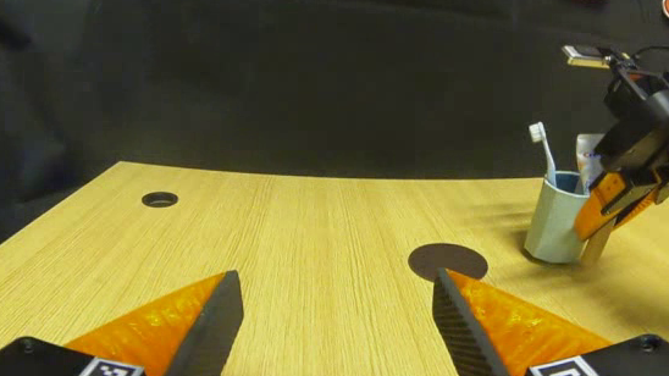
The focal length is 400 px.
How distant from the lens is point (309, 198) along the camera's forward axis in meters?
0.63

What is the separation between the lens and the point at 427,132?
25.20 inches

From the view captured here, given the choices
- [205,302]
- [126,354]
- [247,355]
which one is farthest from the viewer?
[247,355]

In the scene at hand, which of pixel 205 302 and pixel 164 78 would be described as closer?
pixel 205 302

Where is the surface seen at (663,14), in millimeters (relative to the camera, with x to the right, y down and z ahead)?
(690, -353, 512)

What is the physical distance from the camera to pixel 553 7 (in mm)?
521

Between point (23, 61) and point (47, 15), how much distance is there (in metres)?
0.10

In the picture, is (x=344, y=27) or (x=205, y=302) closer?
(x=205, y=302)

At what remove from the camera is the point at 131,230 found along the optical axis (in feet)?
1.60

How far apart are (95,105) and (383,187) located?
53.1 cm

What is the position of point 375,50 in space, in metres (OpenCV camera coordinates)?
(0.063, -0.235, 0.557)

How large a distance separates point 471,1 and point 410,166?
0.33 meters

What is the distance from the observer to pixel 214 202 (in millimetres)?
591

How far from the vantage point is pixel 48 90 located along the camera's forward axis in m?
0.53

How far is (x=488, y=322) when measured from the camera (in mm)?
113

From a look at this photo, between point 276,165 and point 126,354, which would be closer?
point 126,354

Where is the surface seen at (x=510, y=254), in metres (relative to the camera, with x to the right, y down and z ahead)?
(0.246, 0.118, 0.512)

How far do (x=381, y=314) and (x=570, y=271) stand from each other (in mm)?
278

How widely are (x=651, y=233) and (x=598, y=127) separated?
0.26 m

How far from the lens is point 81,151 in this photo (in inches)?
23.93

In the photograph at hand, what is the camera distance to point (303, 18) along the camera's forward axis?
20.59 inches

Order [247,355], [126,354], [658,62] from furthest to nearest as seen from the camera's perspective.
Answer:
1. [658,62]
2. [247,355]
3. [126,354]

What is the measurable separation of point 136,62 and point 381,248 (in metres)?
0.50
